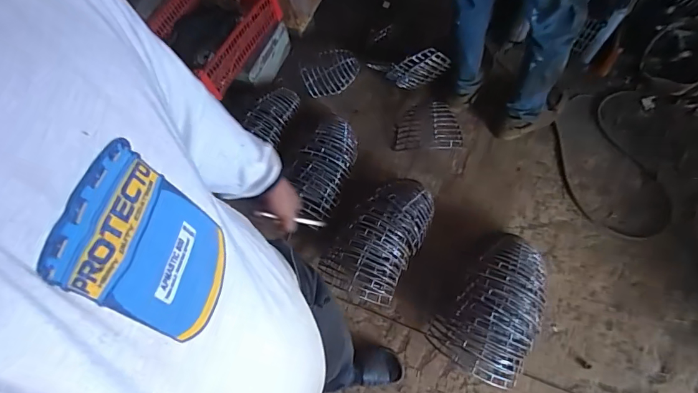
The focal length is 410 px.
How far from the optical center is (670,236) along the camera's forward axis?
133.4 centimetres

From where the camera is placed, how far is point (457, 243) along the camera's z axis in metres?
1.45

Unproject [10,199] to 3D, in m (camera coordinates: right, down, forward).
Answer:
(-0.130, 0.001, 0.157)

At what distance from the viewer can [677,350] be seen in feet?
4.03

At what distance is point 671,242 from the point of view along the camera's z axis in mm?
1328

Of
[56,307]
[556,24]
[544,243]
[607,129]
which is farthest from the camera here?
[607,129]

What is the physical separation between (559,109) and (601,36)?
0.30 meters

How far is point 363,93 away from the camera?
160.3 centimetres

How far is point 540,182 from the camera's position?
1453mm

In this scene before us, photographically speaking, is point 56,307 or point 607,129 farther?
point 607,129

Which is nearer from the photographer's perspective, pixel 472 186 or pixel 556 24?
pixel 556 24

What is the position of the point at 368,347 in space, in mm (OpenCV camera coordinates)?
(57, 451, 1219)

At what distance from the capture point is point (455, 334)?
1180 mm

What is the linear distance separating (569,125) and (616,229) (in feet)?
1.38

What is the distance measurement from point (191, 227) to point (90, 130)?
0.07m

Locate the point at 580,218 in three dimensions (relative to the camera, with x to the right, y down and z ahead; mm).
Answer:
(795, 74, 1402)

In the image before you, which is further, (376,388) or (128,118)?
(376,388)

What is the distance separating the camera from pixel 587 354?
4.008ft

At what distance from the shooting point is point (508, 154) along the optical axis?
1494mm

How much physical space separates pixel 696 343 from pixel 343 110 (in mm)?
1360

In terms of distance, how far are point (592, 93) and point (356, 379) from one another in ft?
4.62

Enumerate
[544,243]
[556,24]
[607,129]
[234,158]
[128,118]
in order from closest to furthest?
[128,118] < [234,158] < [556,24] < [544,243] < [607,129]

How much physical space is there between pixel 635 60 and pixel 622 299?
890 mm
